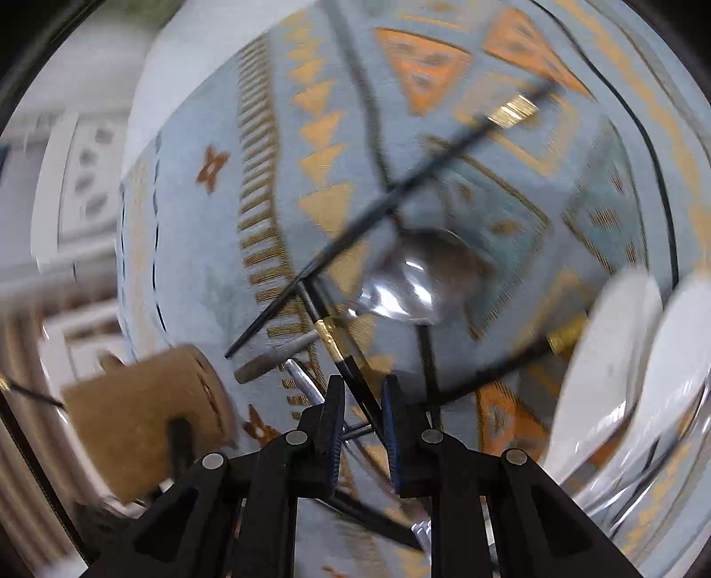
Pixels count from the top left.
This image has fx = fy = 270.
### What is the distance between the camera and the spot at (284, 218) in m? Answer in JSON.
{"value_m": 0.154}

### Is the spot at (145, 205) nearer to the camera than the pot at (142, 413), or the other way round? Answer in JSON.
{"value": "pot at (142, 413)"}

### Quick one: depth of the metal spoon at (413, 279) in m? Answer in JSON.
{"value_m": 0.105}

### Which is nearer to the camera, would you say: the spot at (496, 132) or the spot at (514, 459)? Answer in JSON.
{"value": "spot at (514, 459)"}

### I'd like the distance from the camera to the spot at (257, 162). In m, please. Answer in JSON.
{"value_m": 0.162}

